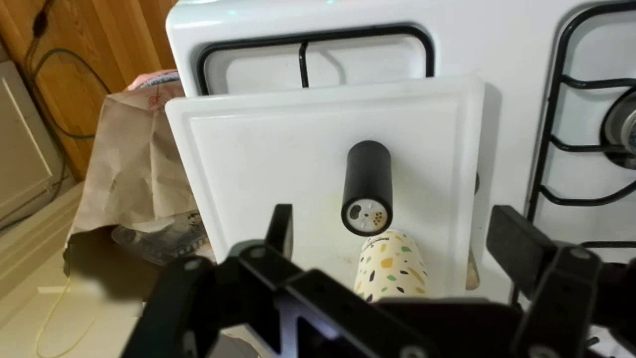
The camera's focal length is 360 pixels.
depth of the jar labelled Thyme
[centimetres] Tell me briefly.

There isn't a jar labelled Thyme in this view.

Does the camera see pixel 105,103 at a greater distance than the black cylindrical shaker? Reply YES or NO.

YES

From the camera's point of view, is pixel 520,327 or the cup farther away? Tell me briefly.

The cup.

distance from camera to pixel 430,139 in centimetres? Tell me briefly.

Its depth is about 32.7 centimetres.

